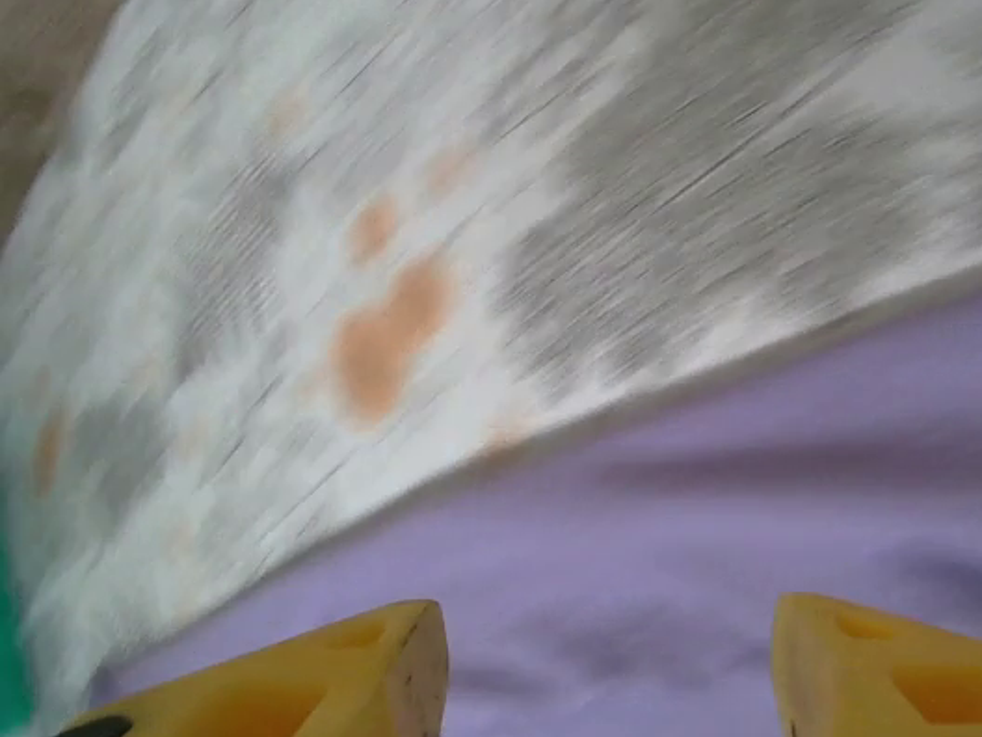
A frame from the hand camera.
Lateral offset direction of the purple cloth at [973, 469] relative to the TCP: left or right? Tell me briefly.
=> Horizontally, the purple cloth at [973, 469] is offset from the gripper to the right.
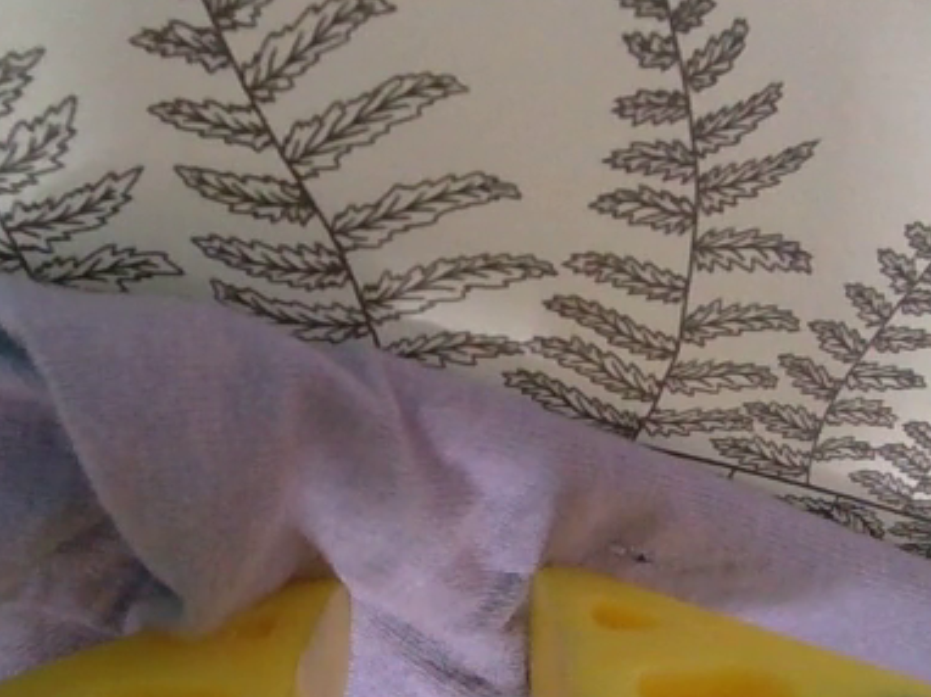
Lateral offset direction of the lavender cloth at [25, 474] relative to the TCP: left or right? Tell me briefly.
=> Horizontally, the lavender cloth at [25, 474] is offset from the gripper to the left.
